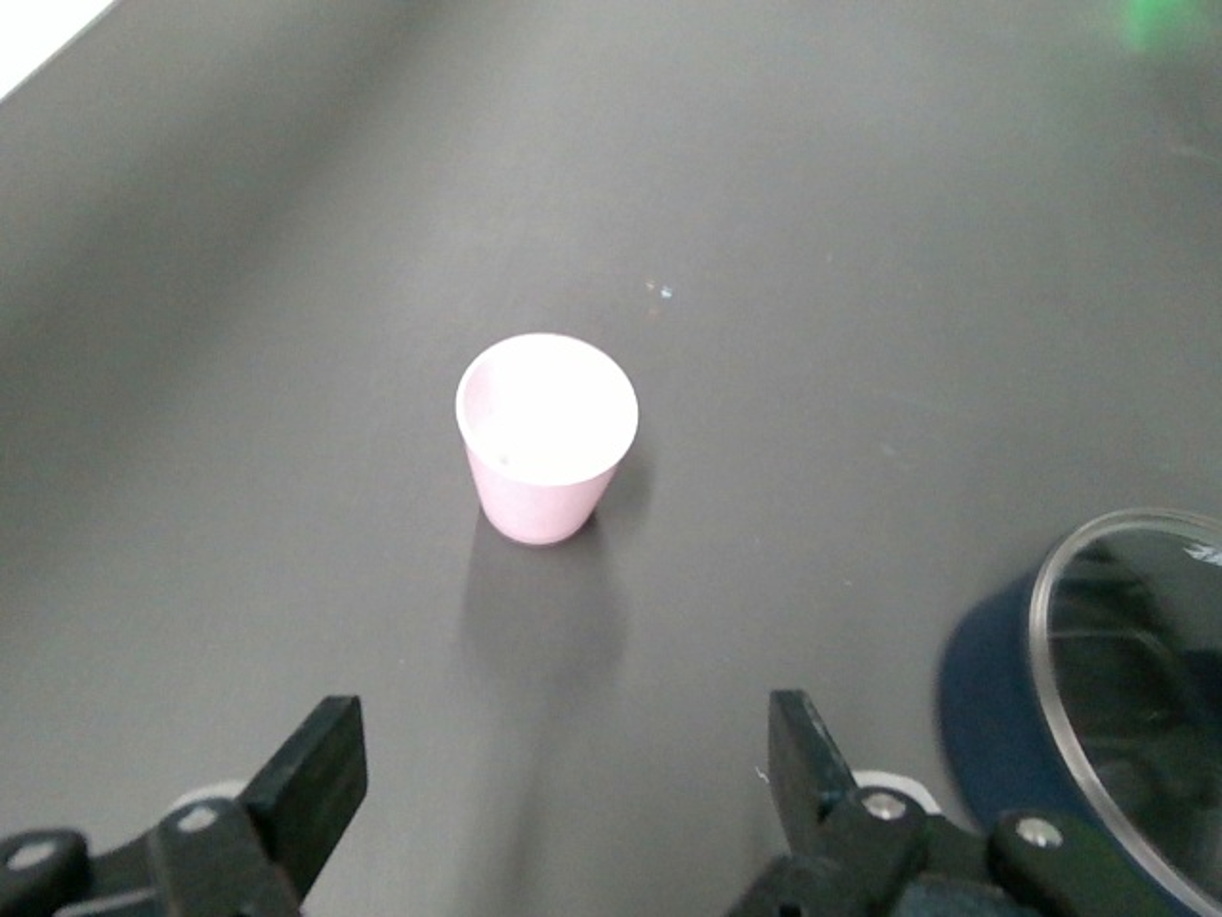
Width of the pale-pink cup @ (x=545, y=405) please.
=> It's about 75mm across.
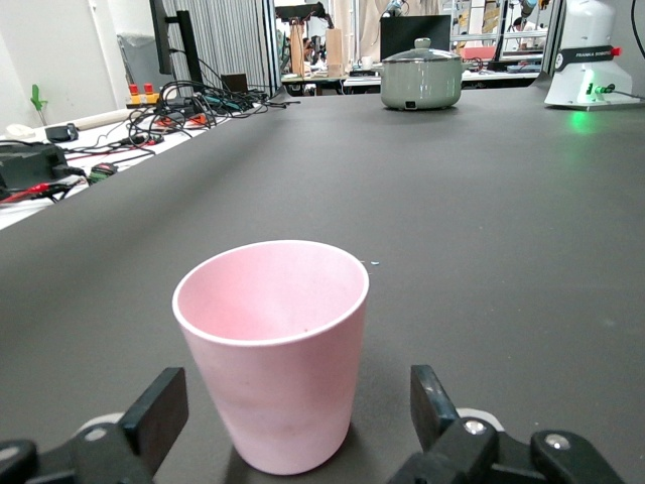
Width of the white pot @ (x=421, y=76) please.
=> It's about 229mm across.
